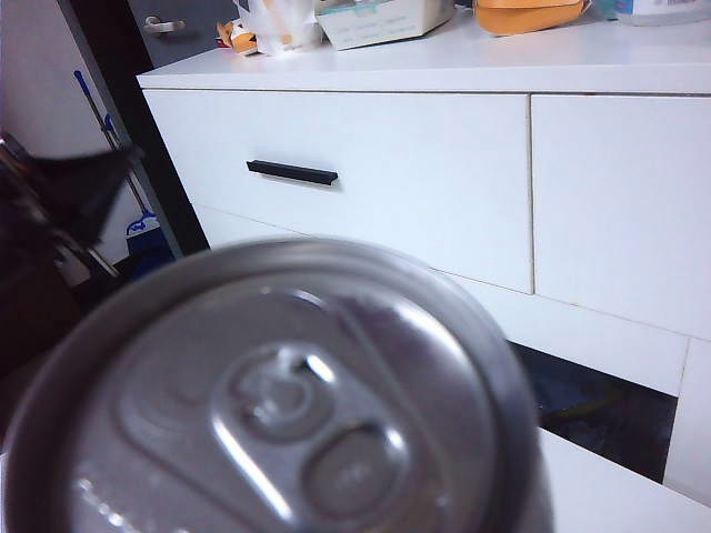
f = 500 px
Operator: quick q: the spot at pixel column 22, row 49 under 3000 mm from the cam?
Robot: Yes.
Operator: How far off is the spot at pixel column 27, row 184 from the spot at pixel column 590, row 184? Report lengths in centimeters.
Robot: ~42.2 cm.
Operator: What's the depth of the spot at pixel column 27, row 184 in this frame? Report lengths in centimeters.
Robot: ~37.9 cm.
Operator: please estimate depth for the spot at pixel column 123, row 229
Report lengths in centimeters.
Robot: ~214.4 cm.
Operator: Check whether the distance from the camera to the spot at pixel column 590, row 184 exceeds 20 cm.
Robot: Yes.
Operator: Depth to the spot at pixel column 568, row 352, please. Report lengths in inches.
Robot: ~19.2 in.
